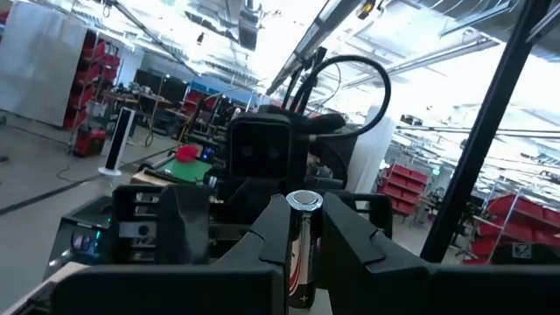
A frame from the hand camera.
**Question:** Measured from the camera, is point (175,158) farther than point (228,158)? Yes or no?
**Answer:** yes

**Question:** Point (108,70) is less than 3.2 m from camera, true? Yes or no?
**Answer:** no

**Question:** Compare point (466,62) with point (205,54): which one is closer to the camera? Tell me briefly.
**Answer:** Point (466,62), it seems.

**Question:** What's farther from the viewpoint: point (366,178) or point (91,223)? Answer in a sentence.
**Answer:** That would be point (366,178).

**Question:** What's the as-the-crow-flies distance from point (366,178) to point (228,158), in metres? Tell me briefly.
**Answer:** Around 5.27 m.

